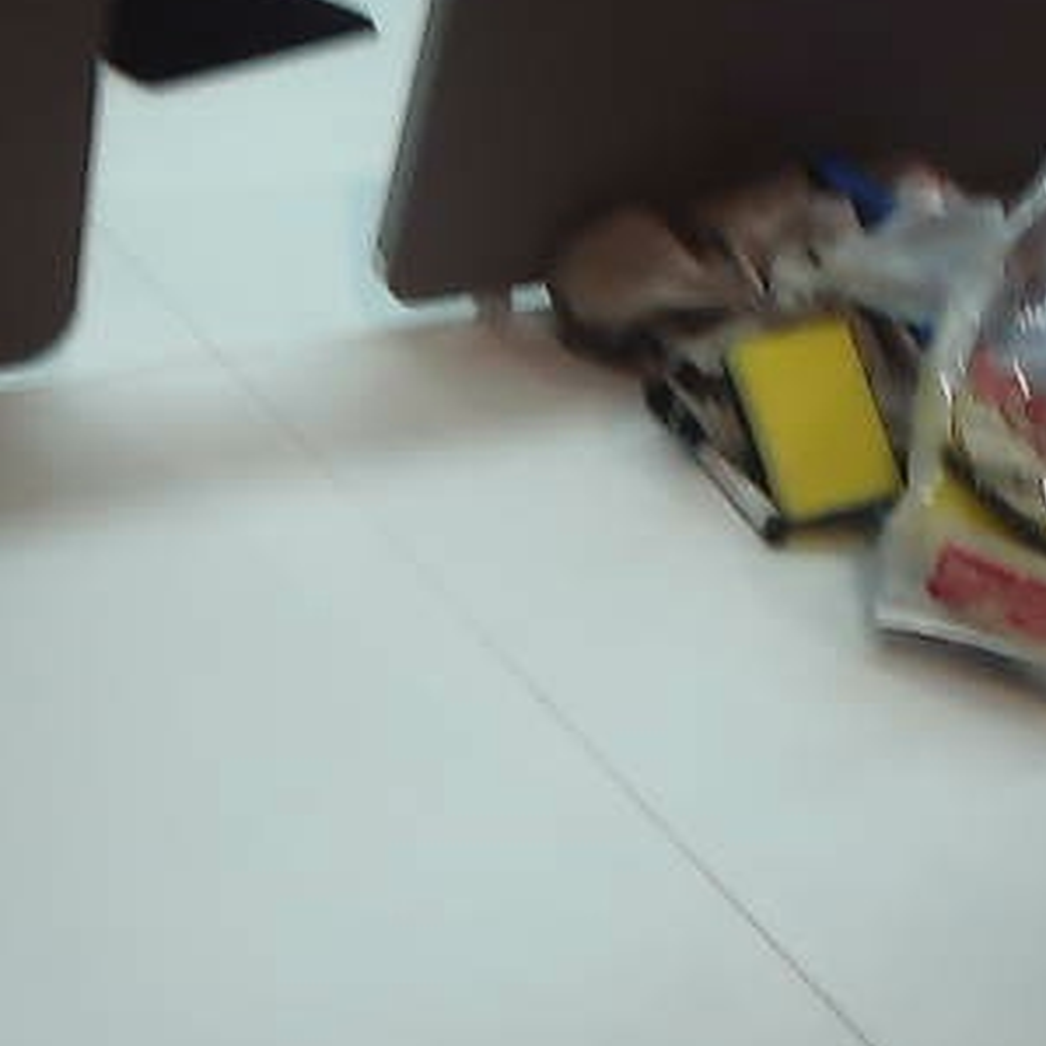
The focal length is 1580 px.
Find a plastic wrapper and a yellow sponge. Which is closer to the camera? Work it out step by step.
Plastic wrapper: at (998, 554), depth ~ 80.7 cm
Yellow sponge: at (795, 376), depth ~ 90.3 cm
Depths: 80.7 < 90.3
Closer to the camera: plastic wrapper
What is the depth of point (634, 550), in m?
0.859
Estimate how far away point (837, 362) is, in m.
0.907
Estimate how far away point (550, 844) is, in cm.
67.2
